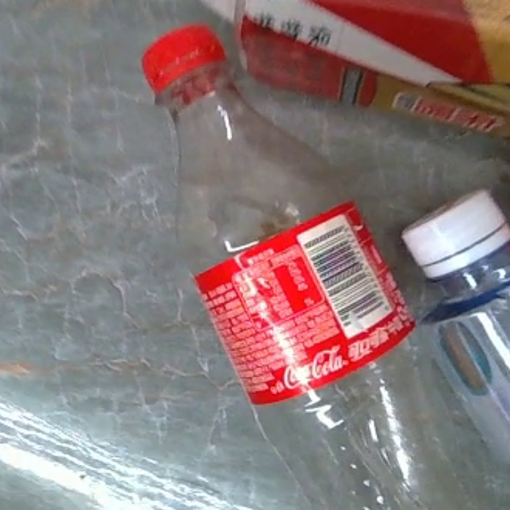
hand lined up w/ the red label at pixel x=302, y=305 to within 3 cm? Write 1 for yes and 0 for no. 0
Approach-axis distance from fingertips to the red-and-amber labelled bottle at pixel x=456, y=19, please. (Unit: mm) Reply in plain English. Ignoring sideways offset, the red-and-amber labelled bottle at pixel x=456, y=19 is ahead of the fingertips along the tool axis by 108 mm.
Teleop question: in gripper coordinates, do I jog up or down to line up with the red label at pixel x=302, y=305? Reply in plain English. For pointing at the red label at pixel x=302, y=305, the required vertical shift in the gripper's frame is down.
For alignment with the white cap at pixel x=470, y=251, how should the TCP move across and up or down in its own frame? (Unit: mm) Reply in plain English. To line the gripper up with the white cap at pixel x=470, y=251 in its own frame, it should move 80 mm to the right and 34 mm down.
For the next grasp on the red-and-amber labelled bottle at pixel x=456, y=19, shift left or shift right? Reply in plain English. From the hand's current position, the red-and-amber labelled bottle at pixel x=456, y=19 is to the right.
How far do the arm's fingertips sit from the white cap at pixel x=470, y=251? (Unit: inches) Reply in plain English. The straight-line distance between the gripper tips and the white cap at pixel x=470, y=251 is 5.0 in.
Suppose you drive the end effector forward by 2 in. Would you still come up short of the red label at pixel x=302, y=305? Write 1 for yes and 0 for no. 1
